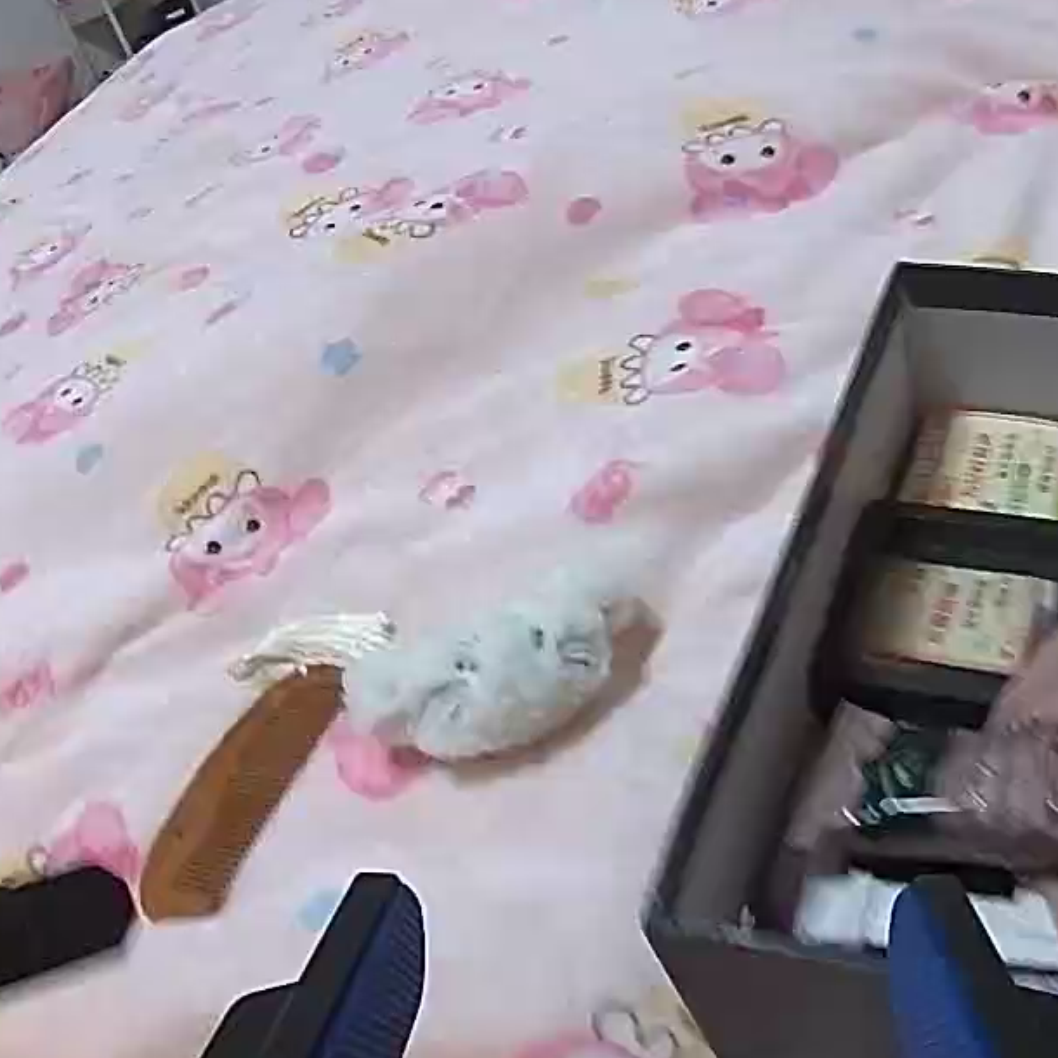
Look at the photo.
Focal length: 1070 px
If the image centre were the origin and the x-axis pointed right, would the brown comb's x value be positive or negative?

Negative

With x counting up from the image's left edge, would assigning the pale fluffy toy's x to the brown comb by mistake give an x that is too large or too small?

Too large

